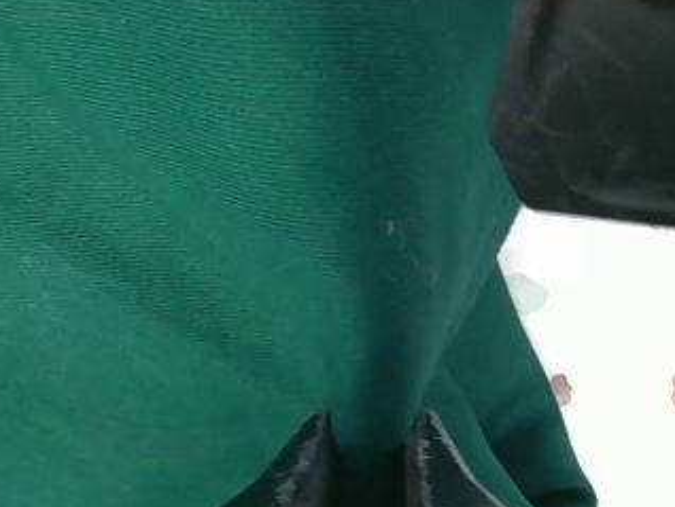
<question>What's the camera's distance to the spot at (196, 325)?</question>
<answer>17.3 cm</answer>
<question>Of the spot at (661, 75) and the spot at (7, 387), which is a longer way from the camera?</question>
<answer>The spot at (7, 387)</answer>
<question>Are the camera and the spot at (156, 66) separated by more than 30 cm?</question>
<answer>No</answer>
